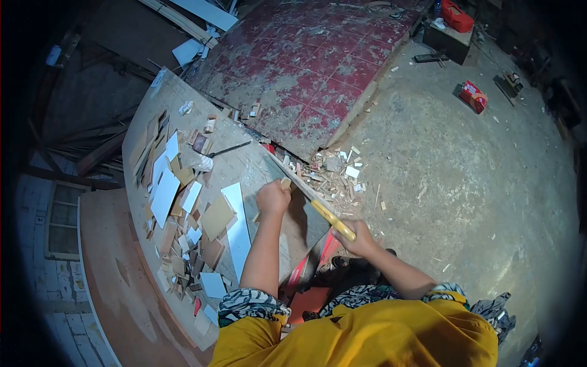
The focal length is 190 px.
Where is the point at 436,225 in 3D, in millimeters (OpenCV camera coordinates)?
(893, 239, 1021)

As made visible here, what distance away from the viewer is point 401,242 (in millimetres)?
1101

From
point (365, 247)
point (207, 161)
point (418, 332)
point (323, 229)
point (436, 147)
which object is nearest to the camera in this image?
point (418, 332)

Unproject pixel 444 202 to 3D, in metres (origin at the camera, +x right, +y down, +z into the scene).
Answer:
(0.964, 0.089, 1.020)

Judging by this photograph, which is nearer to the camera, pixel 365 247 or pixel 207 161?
pixel 365 247

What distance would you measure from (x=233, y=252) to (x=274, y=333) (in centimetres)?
46.5

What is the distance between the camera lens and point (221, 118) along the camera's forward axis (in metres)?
0.774

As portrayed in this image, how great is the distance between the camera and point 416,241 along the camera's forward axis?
106.3 cm

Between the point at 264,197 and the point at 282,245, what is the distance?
0.207 m

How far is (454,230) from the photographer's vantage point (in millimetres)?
974

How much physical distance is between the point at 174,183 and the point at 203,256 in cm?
35.3

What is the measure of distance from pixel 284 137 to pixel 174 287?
122.6 centimetres

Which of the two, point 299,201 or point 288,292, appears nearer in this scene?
point 299,201

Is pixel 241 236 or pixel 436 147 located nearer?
pixel 241 236

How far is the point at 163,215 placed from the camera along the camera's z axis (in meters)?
0.696

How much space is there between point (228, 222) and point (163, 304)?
3.921ft

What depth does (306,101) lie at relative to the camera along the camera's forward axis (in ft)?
4.322

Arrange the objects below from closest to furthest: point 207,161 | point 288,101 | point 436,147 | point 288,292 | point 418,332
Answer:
point 418,332 < point 207,161 < point 288,292 < point 436,147 < point 288,101

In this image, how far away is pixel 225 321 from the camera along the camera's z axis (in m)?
0.239

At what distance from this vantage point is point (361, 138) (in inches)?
49.79

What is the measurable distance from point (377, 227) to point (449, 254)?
23.74 inches

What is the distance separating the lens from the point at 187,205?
2.477ft

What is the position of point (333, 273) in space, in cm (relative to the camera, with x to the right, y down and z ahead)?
(20.7, 59.3, 123.2)
